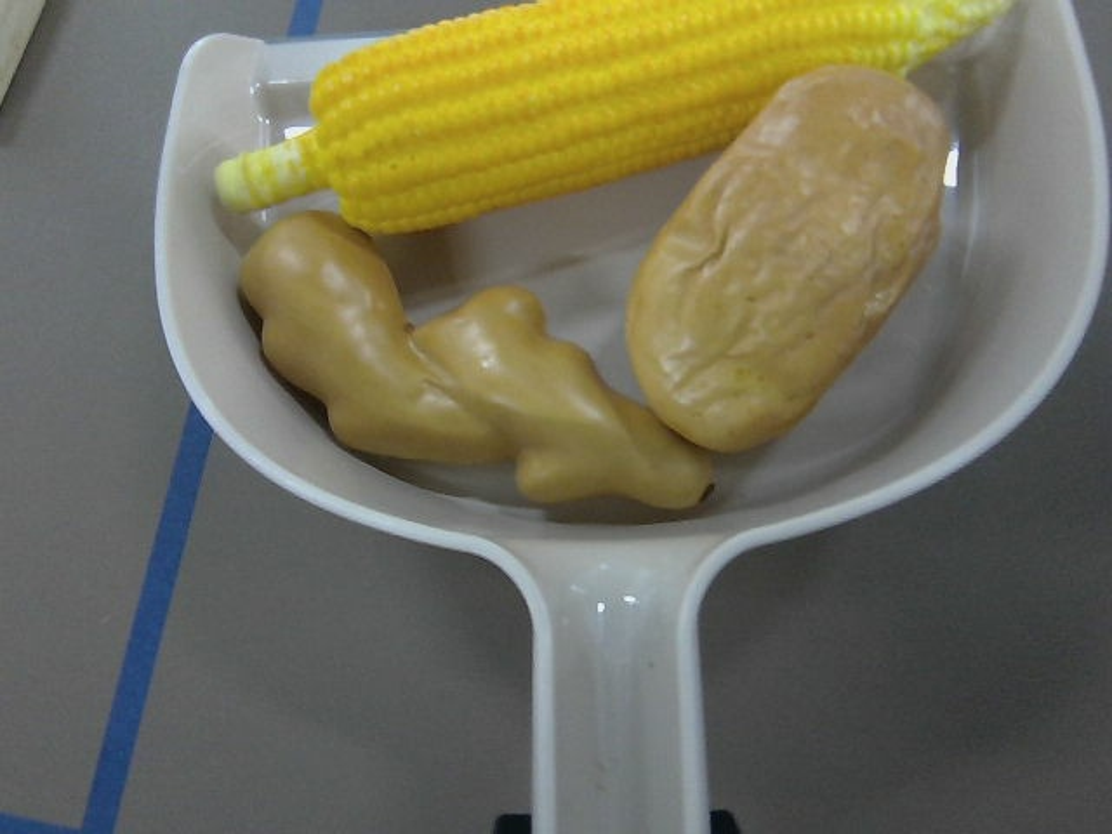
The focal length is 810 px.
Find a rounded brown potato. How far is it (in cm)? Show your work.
Location: (786, 259)
Endpoints: (657, 413), (922, 94)
Apparent size = sqrt((922 - 657)^2 + (413 - 94)^2) = 415 px
Real size: about 8.7 cm
Distance = focal length * real size / apparent size = 810 * 8.7 / 415 = 17.0 cm
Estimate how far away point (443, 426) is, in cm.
18.5
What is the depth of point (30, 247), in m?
0.279
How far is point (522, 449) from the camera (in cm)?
18.5
